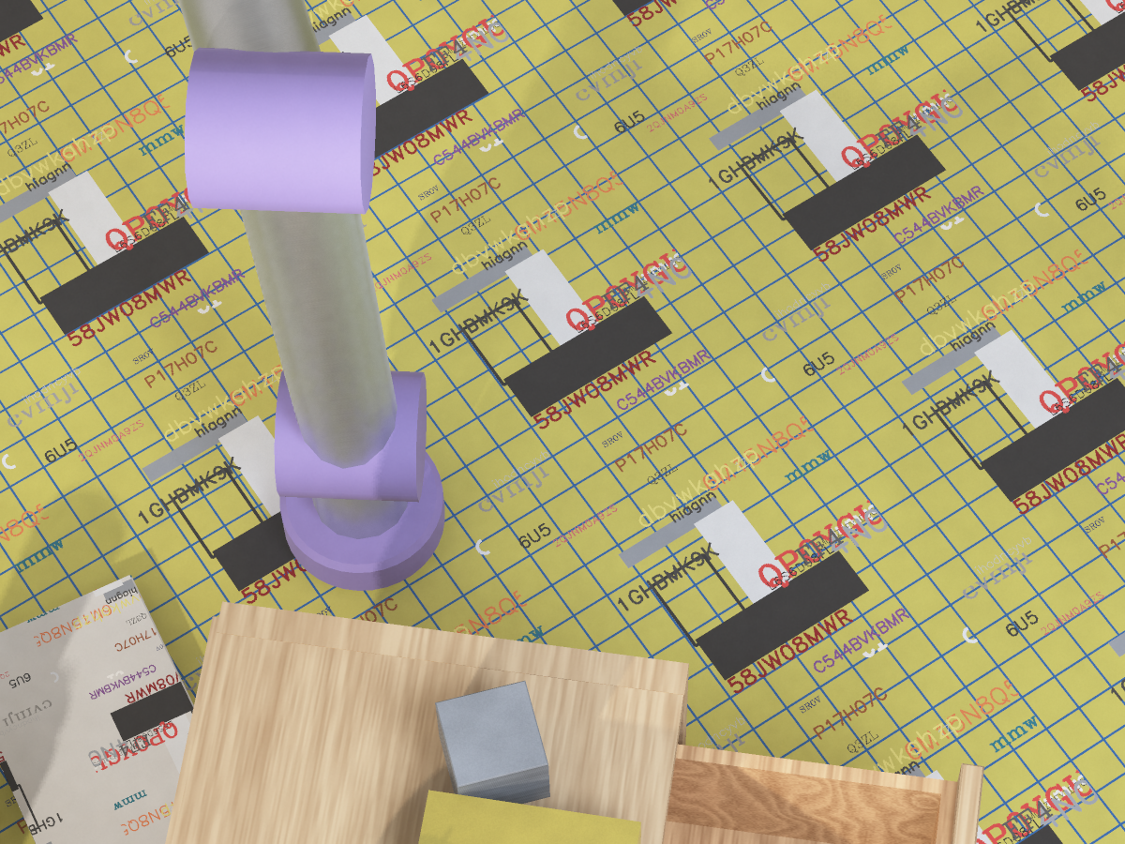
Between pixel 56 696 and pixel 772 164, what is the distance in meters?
0.59

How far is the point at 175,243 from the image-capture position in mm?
2388

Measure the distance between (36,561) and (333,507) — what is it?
0.675 ft

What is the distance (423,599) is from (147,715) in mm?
187

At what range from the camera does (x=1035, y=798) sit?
220.7cm

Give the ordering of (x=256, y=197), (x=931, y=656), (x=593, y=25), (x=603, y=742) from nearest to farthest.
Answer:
(x=256, y=197)
(x=603, y=742)
(x=931, y=656)
(x=593, y=25)

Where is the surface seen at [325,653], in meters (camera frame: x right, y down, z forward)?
(-0.125, 0.122, 1.925)

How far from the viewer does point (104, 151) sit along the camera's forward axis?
242.0 cm

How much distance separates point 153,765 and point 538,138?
0.51 m

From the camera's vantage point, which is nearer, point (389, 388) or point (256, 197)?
point (256, 197)

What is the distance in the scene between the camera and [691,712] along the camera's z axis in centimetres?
223.6

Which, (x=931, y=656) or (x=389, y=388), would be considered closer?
(x=389, y=388)

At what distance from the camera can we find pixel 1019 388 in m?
2.33

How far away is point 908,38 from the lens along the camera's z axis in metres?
2.45

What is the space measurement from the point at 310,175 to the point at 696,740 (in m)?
0.61

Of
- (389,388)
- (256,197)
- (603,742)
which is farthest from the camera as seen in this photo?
(389,388)

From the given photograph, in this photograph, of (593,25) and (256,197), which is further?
(593,25)

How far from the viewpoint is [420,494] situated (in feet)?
7.21

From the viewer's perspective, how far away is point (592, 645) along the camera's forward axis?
7.403 feet

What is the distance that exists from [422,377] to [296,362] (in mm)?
188

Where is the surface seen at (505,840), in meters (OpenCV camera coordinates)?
(-0.029, 0.211, 1.837)

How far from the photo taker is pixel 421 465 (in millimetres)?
2196

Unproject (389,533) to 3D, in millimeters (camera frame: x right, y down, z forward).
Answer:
(-107, 69, 2254)
